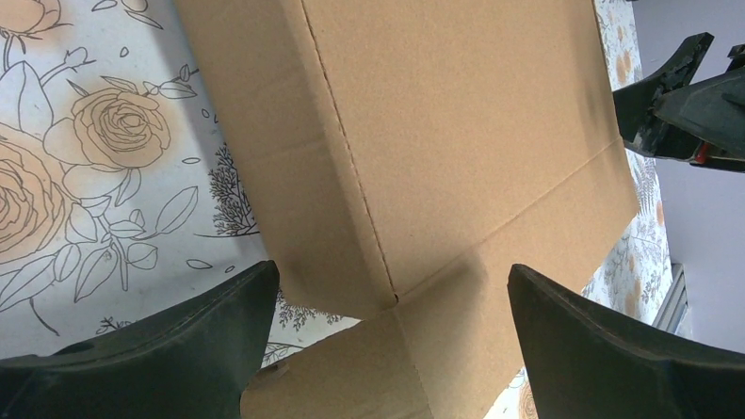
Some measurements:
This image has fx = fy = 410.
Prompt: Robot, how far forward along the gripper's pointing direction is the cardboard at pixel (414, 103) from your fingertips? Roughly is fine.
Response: around 4cm

